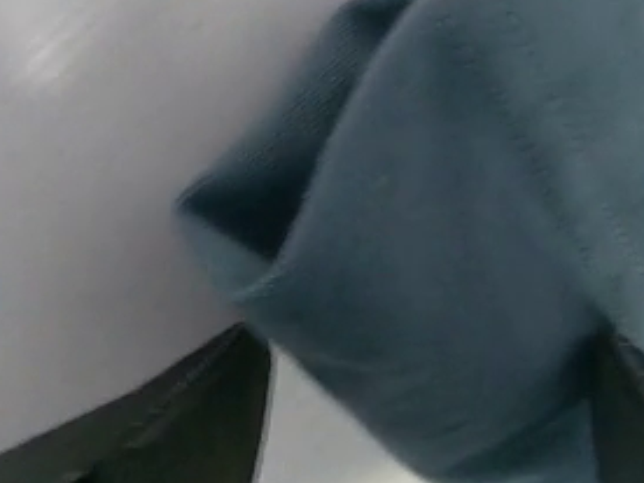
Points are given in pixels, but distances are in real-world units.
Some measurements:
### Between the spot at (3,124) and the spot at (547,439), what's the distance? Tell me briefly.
Approximately 3.8 in.

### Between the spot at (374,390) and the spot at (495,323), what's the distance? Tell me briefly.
Approximately 0.8 in.

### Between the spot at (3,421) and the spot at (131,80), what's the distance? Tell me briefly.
Approximately 2.1 in.

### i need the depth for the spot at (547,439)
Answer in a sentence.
It's roughly 5.9 in from the lens.

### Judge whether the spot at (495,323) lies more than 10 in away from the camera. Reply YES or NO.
NO

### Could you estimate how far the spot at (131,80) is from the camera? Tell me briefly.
5.1 in, roughly.

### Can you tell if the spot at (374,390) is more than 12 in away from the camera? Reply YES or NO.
NO

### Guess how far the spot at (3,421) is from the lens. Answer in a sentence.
It's roughly 5.6 in from the lens.

